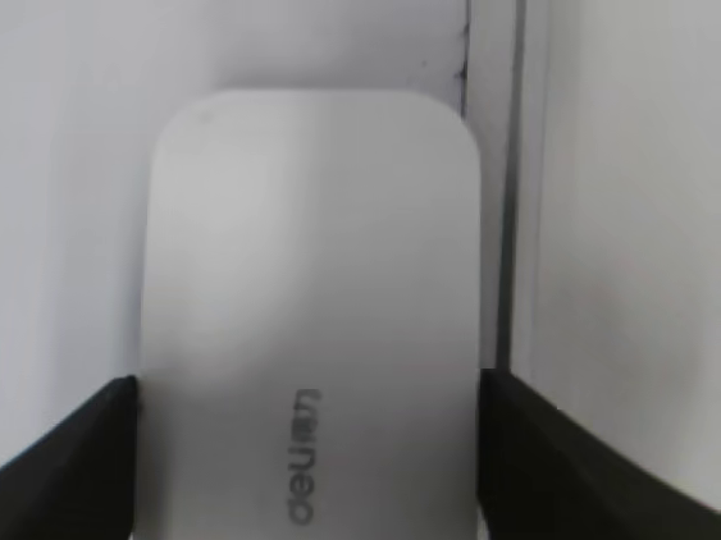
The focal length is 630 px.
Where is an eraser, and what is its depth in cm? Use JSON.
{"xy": [313, 294], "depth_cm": 11.0}
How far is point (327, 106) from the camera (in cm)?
11.5
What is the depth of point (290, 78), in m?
0.147
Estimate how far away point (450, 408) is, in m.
0.109
